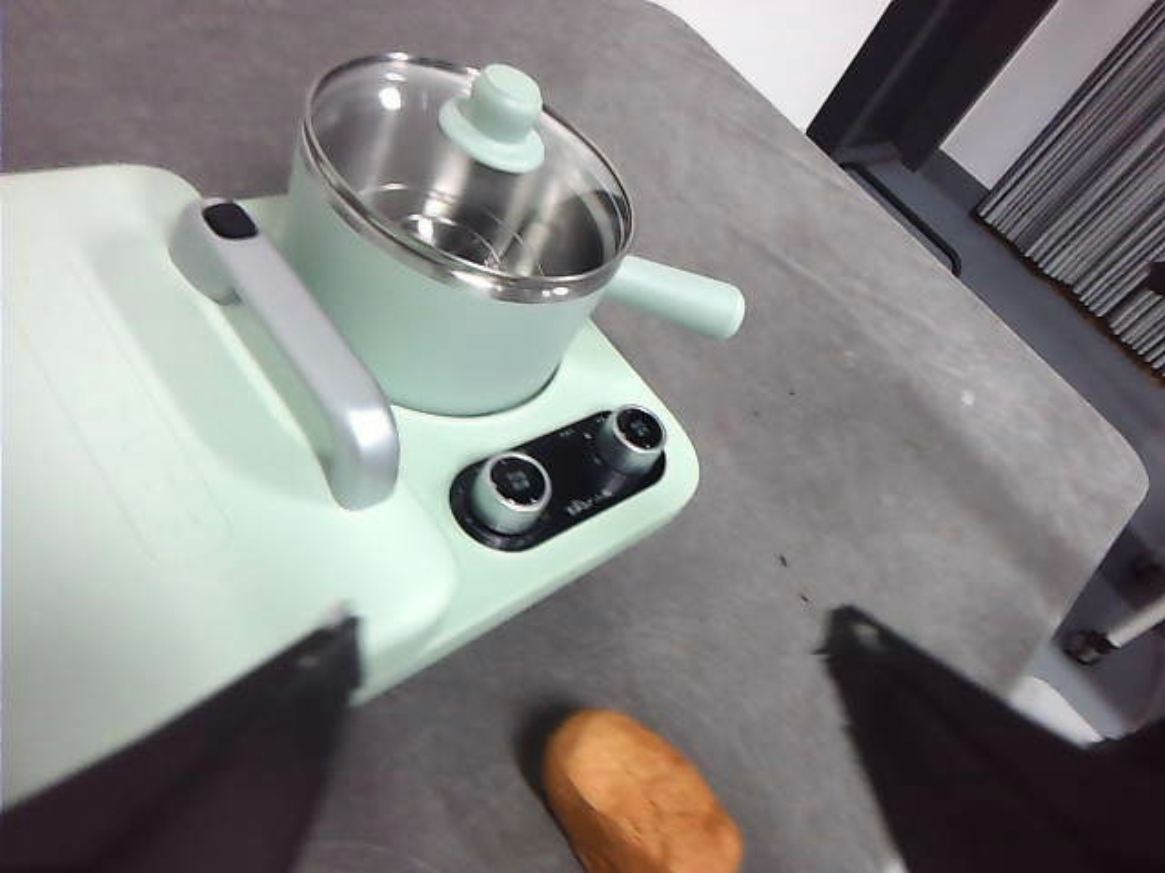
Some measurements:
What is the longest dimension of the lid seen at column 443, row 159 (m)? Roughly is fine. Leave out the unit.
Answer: 0.15
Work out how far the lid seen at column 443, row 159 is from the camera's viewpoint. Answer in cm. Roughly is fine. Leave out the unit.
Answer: 37
